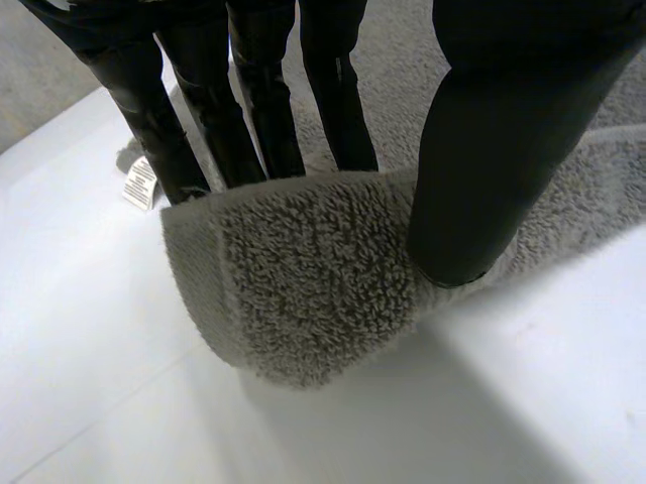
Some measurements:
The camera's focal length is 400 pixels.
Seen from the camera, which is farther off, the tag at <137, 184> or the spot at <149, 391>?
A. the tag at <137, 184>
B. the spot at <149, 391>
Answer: A. the tag at <137, 184>
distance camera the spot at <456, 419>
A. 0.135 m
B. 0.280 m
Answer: A. 0.135 m
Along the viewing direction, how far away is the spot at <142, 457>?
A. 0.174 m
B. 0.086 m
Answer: A. 0.174 m
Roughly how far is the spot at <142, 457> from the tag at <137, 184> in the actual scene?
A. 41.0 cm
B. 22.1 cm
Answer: B. 22.1 cm
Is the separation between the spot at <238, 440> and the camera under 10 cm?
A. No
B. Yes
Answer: A. No
